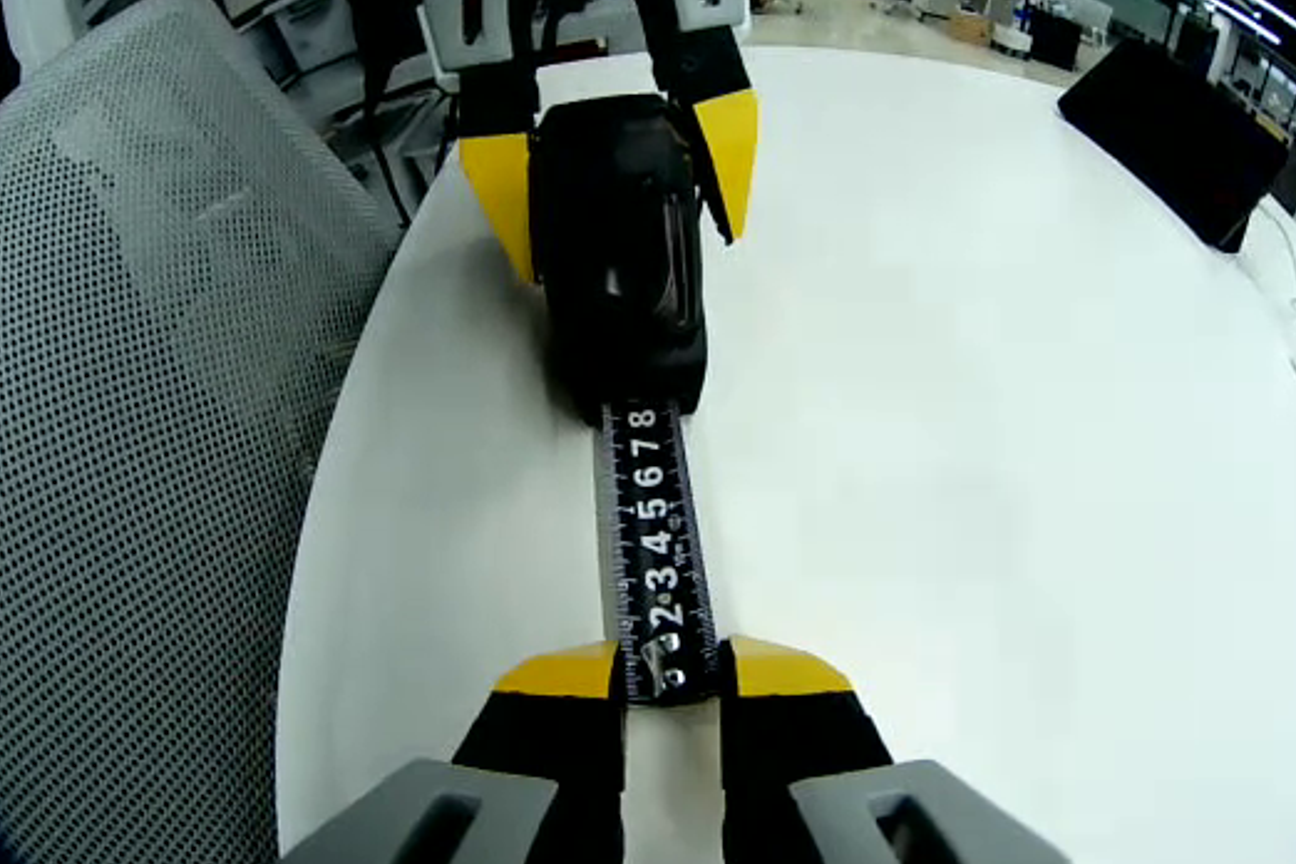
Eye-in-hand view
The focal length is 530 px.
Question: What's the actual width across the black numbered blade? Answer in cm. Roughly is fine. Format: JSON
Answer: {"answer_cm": 2}

